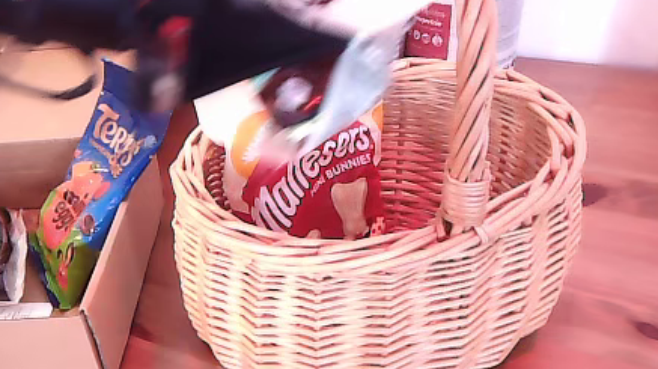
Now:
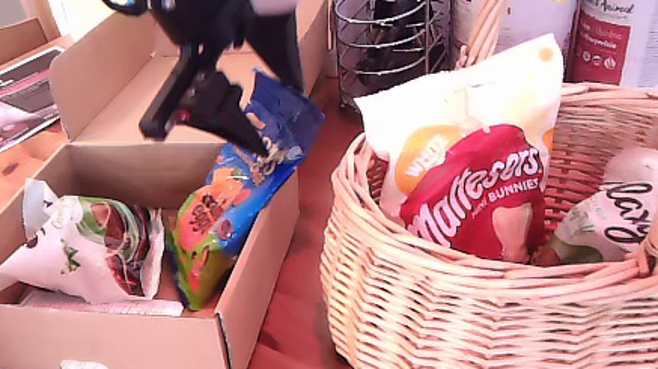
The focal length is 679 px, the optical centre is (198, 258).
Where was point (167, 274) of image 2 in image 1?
[34, 276]
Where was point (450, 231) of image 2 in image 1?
[290, 210]
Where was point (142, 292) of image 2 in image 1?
[7, 297]
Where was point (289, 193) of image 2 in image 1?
[149, 182]
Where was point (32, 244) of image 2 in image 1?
out of view
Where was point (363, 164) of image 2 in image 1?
[200, 155]
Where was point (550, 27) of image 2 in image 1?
hidden
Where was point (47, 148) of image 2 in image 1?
out of view
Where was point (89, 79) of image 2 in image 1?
out of view
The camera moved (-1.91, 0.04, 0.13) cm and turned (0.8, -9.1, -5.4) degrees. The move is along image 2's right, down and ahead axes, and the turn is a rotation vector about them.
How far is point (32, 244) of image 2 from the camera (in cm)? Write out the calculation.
Same point in image 1: out of view, so can't triangulate
Depth ~ 46.1 cm
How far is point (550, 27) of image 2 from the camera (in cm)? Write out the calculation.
Same point in image 1: hidden, so can't triangulate
Depth ~ 55.9 cm
